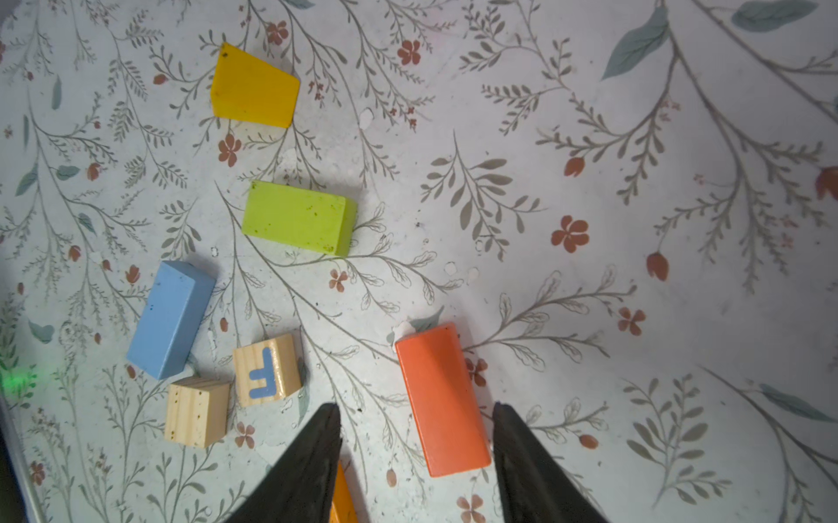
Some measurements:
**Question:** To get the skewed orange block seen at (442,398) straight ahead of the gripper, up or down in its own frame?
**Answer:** Move the gripper down.

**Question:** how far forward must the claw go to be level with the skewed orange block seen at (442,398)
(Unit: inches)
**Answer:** 1.3 inches.

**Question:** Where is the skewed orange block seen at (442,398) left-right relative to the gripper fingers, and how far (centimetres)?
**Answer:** 1.4 centimetres right or so.

